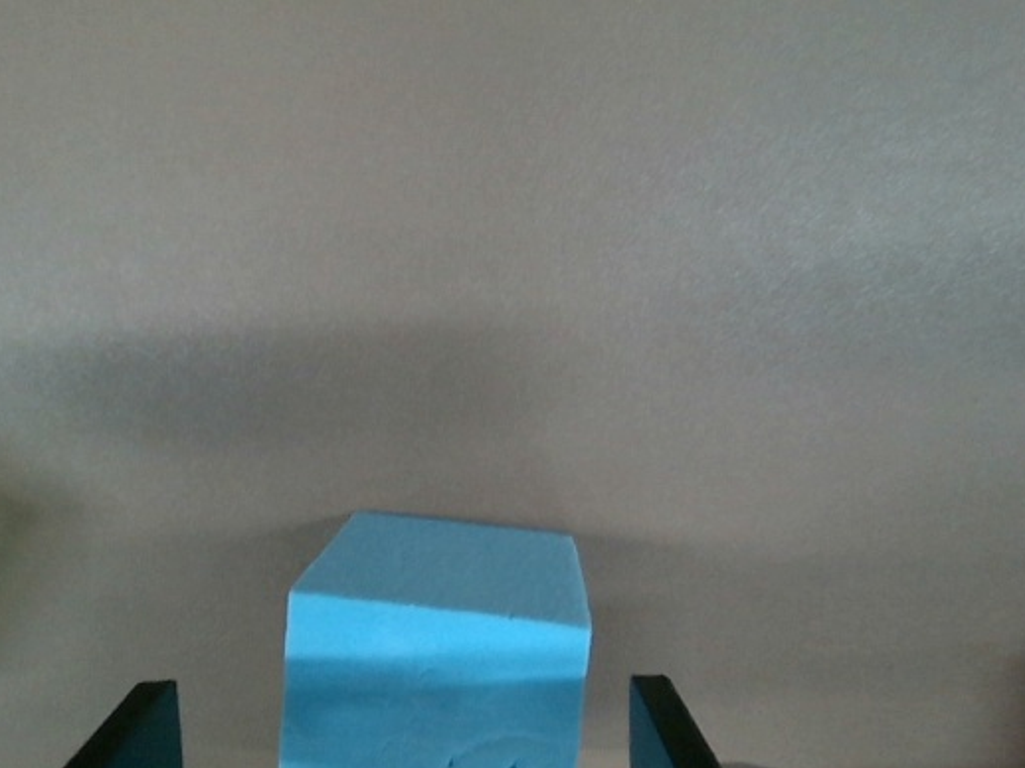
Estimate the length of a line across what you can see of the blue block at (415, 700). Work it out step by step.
Physical span ≈ 5.6 cm
Edges: (286, 687), (581, 717)
Apparent span = sqrt((581 - 286)^2 + (717 - 687)^2) = 297 px
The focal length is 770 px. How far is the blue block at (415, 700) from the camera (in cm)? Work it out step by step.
Distance = focal length * physical span / apparent span = 770 * 5.6 / 297 = 14.5 cm
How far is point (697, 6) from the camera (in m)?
0.182
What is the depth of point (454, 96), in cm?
19.0
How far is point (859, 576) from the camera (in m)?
0.196
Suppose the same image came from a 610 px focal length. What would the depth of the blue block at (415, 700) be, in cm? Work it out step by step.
Distance = focal length * physical span / apparent span = 610 * 5.6 / 297 = 11.5 cm
